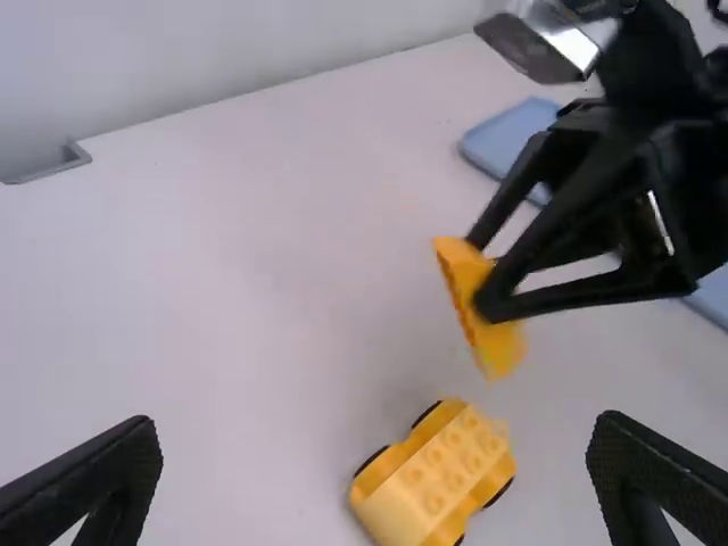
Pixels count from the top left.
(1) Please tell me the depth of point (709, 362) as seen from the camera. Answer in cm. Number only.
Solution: 40
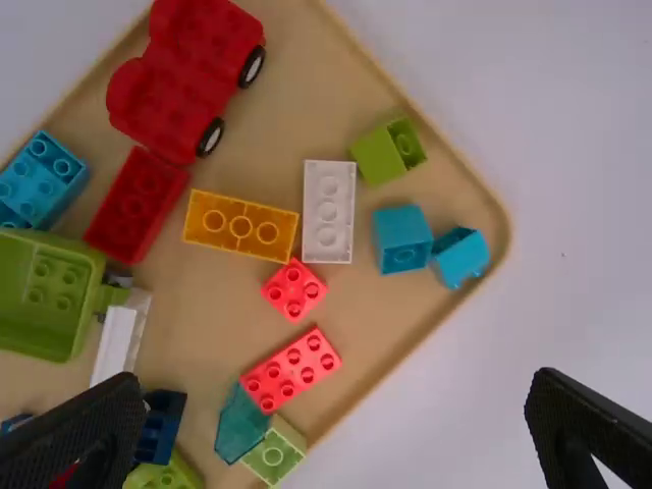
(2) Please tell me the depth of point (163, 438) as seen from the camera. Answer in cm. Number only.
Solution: 24
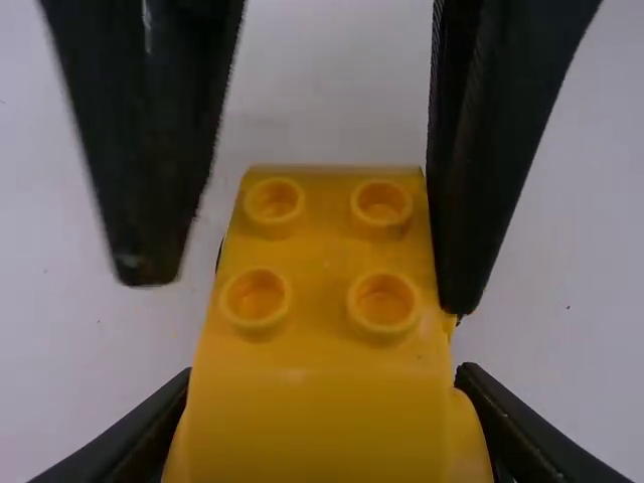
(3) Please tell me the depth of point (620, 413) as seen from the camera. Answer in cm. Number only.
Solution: 10
